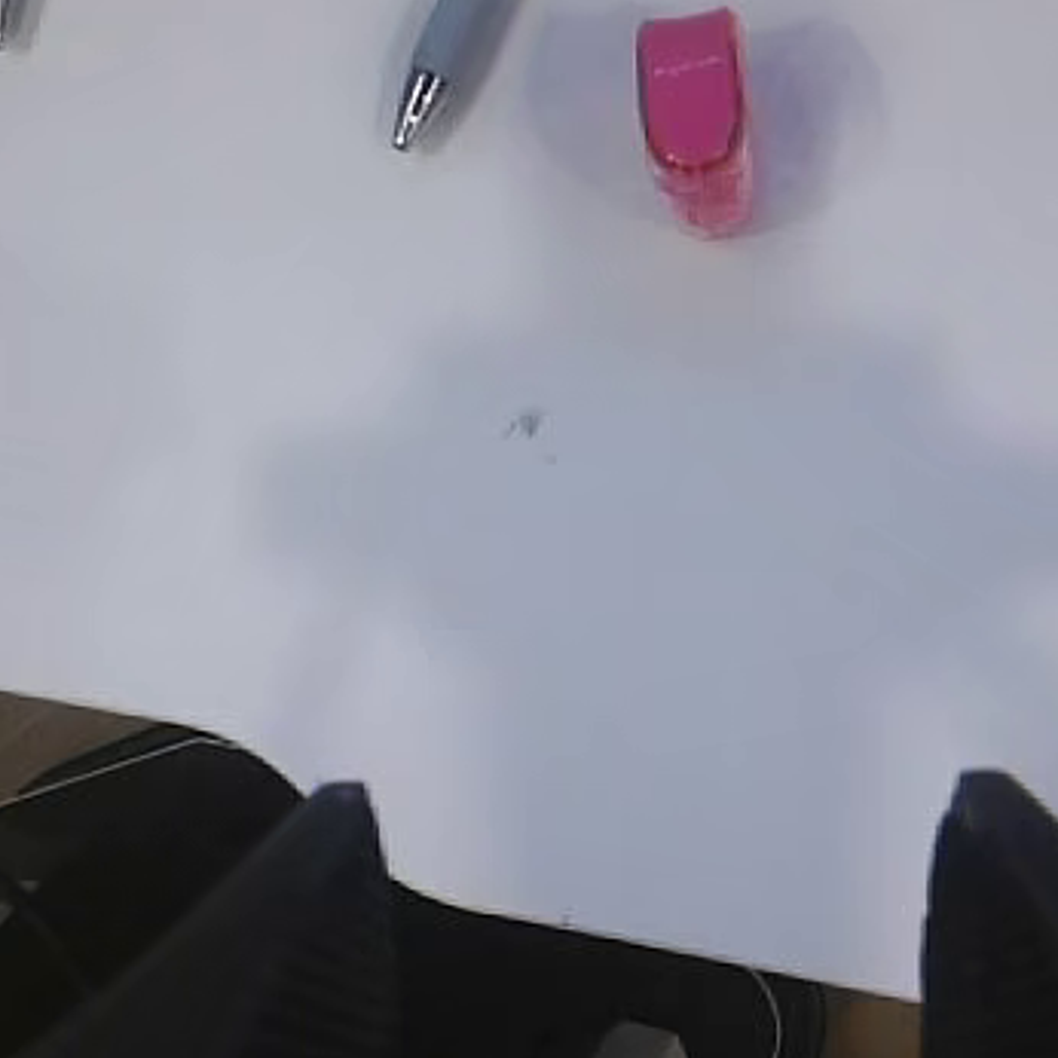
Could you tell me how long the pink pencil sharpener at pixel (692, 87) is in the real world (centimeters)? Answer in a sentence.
Tip to tip, the pink pencil sharpener at pixel (692, 87) measures about 4.1 cm.
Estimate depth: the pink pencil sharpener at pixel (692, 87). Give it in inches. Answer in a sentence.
In camera coordinates, the pink pencil sharpener at pixel (692, 87) has a depth of 10.7 in.
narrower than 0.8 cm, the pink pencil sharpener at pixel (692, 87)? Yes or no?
No.
